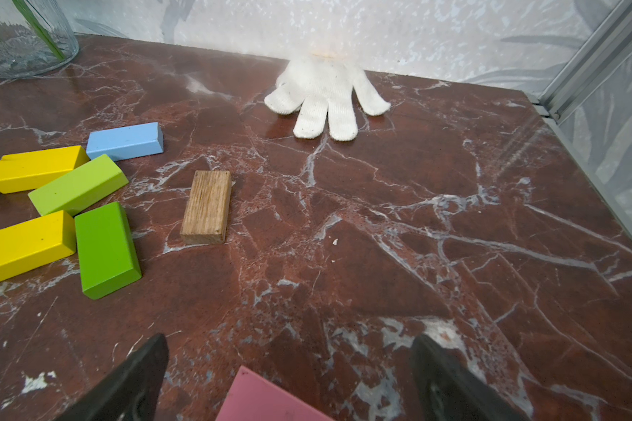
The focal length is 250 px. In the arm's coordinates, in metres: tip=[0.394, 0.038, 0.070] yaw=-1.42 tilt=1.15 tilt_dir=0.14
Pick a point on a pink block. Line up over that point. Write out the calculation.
Pink block: pixel (268, 400)
Spot straight below the gripper: (285, 369)
Error right in the picture ≈ -0.008 m
Error up in the picture ≈ -0.014 m
Picture right, in the arm's axes = (cos(yaw), sin(yaw)) = (cos(-1.42), sin(-1.42)) = (0.150, -0.989)
Picture up, in the arm's axes = (-sin(yaw), cos(yaw)) = (0.989, 0.150)
Move = error right × picture right + error up × picture up = -0.008 × (0.150, -0.989) + (-0.014) × (0.989, 0.150) = (-0.015, 0.006) m
New position = tip + move = (0.394, 0.038) + (-0.015, 0.006) = (0.379, 0.044) m
Distance to move = √((-0.015)² + 0.006²) = 0.016 m
Lined up already (within 0.02 m)? 0.016 < 0.02, so yes
